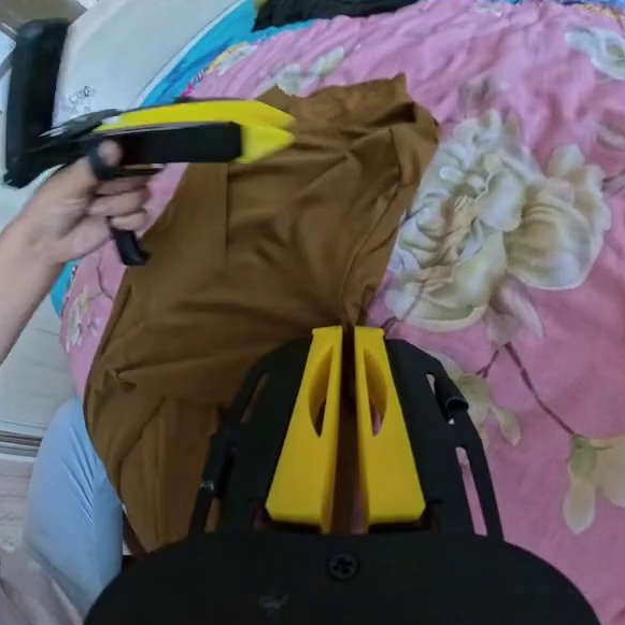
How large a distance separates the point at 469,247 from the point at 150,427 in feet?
1.05

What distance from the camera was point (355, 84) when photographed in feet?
0.86

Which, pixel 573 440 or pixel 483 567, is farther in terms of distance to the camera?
pixel 573 440

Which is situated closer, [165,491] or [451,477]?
[451,477]

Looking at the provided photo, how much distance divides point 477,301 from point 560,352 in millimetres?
54

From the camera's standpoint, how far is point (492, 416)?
12.8 cm

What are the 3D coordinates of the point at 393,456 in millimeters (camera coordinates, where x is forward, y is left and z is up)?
(66, -19, -35)

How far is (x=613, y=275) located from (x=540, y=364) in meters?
0.07

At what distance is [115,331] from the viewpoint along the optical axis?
1.168ft

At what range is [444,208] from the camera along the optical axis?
0.605 ft

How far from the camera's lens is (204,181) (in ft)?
1.08

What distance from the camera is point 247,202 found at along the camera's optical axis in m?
0.29

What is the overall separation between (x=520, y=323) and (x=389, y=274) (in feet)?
0.29

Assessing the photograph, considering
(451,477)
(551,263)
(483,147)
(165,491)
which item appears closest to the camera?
(451,477)

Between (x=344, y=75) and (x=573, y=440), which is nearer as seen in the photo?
(x=573, y=440)

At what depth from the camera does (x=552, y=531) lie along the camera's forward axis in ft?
0.30

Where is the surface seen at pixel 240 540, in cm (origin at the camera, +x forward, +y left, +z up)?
(4.6, 1.5, -4.2)

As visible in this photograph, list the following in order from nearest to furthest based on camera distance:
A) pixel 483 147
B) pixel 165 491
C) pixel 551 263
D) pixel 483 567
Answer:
pixel 483 567 → pixel 551 263 → pixel 483 147 → pixel 165 491

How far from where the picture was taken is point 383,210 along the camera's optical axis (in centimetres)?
20.3

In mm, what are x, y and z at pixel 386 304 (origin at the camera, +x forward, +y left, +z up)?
(187, -47, 5)

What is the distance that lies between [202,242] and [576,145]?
1.084ft

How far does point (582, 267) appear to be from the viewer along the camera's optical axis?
4.86 inches
